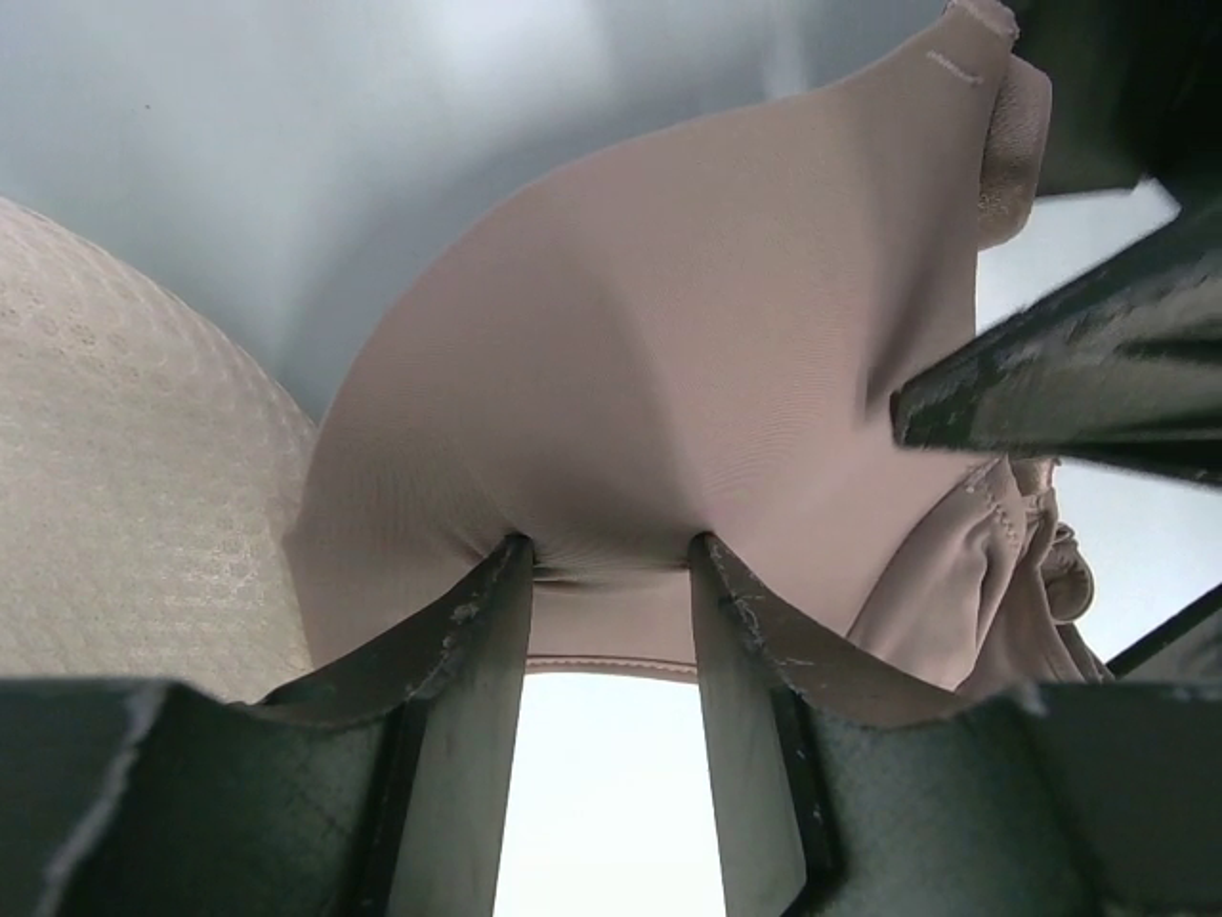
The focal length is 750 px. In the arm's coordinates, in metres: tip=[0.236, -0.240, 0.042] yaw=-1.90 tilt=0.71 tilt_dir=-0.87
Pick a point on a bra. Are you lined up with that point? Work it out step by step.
Bra: at (669, 363)
Spot straight below the gripper: (608, 544)
Gap right in the picture ≈ 0.007 m
Gap up in the picture ≈ 0.037 m
Picture right, in the arm's axes = (cos(yaw), sin(yaw)) = (cos(-1.90), sin(-1.90)) = (-0.323, -0.946)
Picture up, in the arm's axes = (-sin(yaw), cos(yaw)) = (0.946, -0.323)
Move = gap right * picture right + gap up * picture up = 0.007 * (-0.323, -0.946) + 0.037 * (0.946, -0.323) = (0.033, -0.019) m
Goal = tip + move = (0.236, -0.240) + (0.033, -0.019) = (0.269, -0.259) m
Length of the move = sqrt(0.033^2 + (-0.019)^2) = 0.038 m
Lined up (within 0.02 m)? 0.038 >= 0.02, so no
